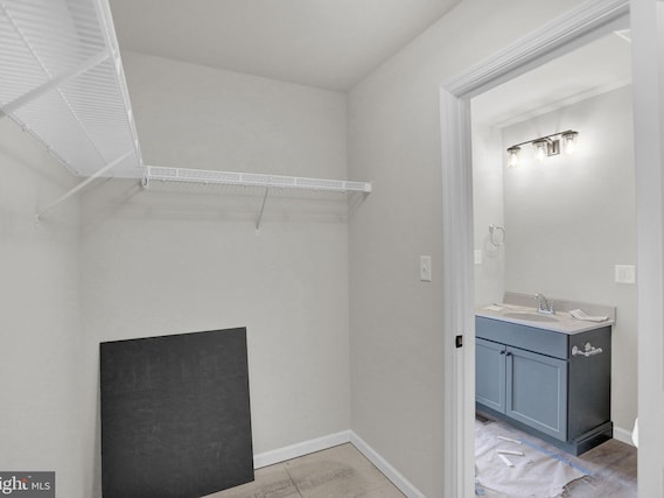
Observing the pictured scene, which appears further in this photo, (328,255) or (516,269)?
(516,269)

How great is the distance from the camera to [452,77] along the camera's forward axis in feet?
5.50

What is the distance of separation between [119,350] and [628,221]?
3.31 m

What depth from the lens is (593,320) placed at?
2.61m

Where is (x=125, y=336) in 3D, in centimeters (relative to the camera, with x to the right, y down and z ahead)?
(-111, 47, 206)

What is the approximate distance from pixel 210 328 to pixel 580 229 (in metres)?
2.78

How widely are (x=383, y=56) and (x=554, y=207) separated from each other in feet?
6.40

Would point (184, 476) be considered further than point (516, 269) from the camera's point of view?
No

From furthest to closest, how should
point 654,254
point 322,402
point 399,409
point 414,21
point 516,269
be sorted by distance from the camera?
point 516,269 → point 322,402 → point 399,409 → point 414,21 → point 654,254

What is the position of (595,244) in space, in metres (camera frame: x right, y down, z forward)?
(1.98, -0.04, 2.71)

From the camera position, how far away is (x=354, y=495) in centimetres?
204

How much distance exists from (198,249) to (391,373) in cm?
134

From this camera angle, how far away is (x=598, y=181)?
8.87ft

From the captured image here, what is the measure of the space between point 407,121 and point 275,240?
3.53 ft

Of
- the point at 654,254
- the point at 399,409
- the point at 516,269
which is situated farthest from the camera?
the point at 516,269

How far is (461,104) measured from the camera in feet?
5.63

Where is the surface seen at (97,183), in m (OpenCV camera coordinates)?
(-1.23, -0.34, 2.02)

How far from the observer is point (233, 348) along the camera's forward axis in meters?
2.26

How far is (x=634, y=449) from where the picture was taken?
7.96 feet

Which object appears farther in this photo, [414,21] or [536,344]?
[536,344]

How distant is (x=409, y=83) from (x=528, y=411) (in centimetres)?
238

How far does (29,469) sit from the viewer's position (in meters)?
1.10

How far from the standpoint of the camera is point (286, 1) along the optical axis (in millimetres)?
1621
